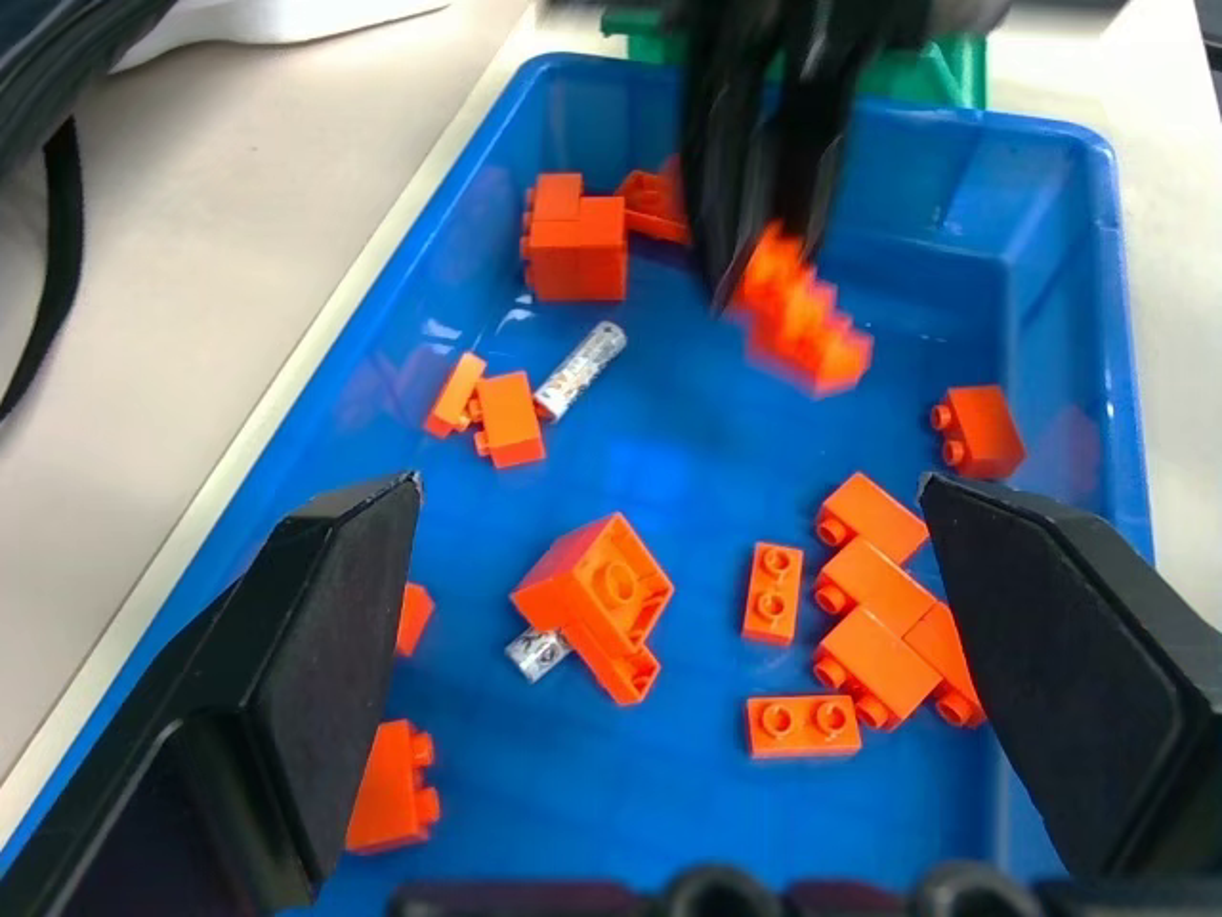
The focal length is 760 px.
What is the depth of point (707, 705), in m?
0.21
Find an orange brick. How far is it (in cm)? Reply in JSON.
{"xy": [787, 726], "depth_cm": 20.2}
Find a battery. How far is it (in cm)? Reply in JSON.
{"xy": [604, 342], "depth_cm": 27.5}
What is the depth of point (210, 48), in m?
0.42
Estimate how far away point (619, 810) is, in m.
0.20
